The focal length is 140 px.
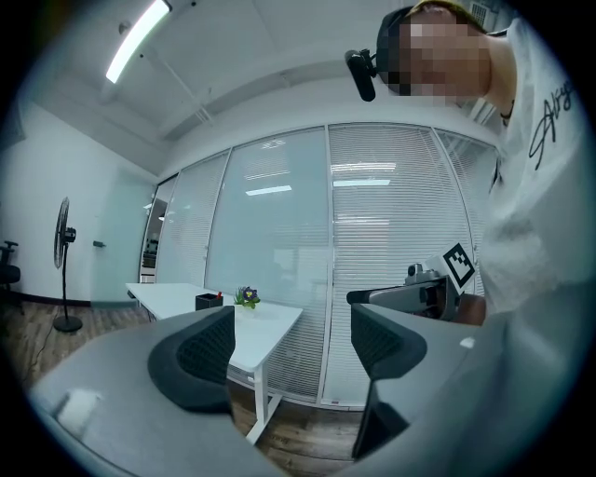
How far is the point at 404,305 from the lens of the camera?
0.453ft

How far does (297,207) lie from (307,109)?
49.65 inches

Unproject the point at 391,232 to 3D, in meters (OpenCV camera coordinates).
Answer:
(0.616, -0.032, 0.833)

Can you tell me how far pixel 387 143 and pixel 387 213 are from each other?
2.249 feet

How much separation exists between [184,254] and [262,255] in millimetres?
989

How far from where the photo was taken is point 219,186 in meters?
1.32

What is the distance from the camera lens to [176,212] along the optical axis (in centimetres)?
149.4

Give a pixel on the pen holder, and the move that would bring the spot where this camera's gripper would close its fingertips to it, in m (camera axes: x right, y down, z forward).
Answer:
(209, 301), offset (-0.362, 0.203, 0.370)

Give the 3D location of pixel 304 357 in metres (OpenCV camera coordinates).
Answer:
(0.044, 0.820, 0.788)

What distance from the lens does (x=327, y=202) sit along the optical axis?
0.98m

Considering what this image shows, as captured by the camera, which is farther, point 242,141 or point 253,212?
point 242,141

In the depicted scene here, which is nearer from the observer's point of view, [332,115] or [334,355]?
[334,355]

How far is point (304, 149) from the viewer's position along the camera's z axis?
1151 mm

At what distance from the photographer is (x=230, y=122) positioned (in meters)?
1.63

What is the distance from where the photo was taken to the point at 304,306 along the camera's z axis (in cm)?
86.8

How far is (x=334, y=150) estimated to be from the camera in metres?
1.08

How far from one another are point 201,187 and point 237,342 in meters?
1.72
